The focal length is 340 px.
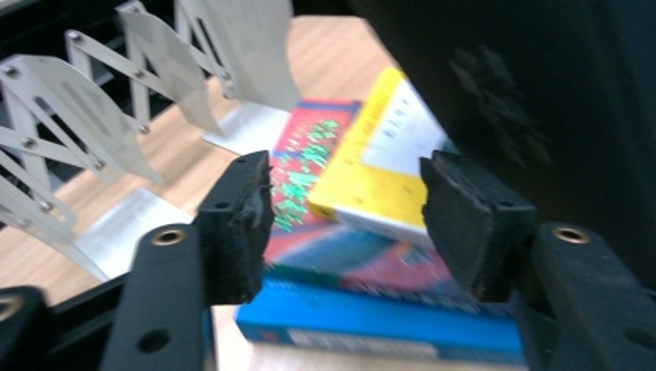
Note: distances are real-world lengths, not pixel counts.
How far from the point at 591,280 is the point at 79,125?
1.267 ft

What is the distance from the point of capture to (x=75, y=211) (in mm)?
363

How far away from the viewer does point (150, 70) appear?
1.195ft

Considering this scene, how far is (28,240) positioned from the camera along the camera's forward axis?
0.349 m

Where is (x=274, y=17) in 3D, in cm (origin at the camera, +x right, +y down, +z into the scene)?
(-4.9, -15.9, 31.6)

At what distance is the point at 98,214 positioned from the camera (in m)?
0.352

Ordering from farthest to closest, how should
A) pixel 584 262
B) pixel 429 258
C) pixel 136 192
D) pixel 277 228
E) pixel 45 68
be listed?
pixel 136 192, pixel 45 68, pixel 277 228, pixel 429 258, pixel 584 262

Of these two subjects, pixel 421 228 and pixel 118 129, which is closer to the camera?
pixel 421 228

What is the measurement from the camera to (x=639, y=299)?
55mm

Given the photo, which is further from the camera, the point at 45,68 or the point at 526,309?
the point at 45,68

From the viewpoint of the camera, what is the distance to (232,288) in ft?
0.272

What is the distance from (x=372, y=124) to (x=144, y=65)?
0.848ft

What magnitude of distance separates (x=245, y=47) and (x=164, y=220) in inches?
8.09

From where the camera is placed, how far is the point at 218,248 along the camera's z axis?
79mm

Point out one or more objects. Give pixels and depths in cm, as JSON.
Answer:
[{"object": "yellow book", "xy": [387, 166], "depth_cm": 22.5}]

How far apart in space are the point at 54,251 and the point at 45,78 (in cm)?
16.7

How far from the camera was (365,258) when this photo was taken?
0.649 ft

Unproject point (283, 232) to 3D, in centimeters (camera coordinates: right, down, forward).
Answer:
(-2.8, 3.2, 22.2)
